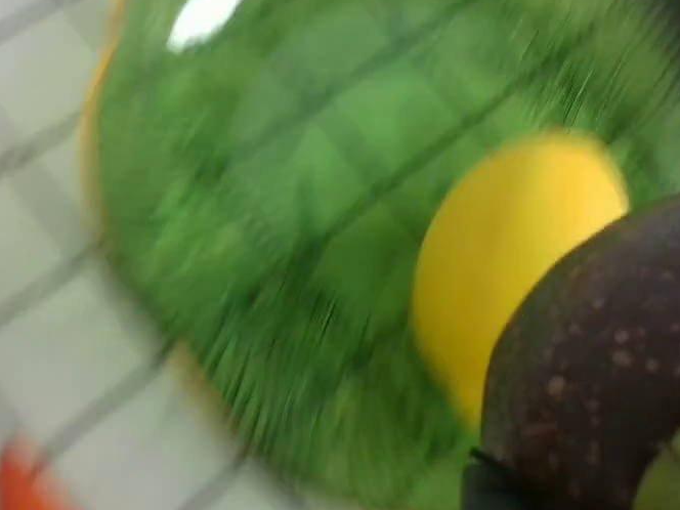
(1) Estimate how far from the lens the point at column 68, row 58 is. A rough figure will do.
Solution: 0.34 metres.
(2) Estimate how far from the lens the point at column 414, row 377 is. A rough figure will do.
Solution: 0.31 metres.
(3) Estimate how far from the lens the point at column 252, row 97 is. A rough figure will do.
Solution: 0.35 metres.
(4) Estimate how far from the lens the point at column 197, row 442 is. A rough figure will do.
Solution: 0.29 metres.
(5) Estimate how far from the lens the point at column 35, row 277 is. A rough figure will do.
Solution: 0.30 metres.
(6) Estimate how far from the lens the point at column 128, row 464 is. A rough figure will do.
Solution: 0.29 metres.
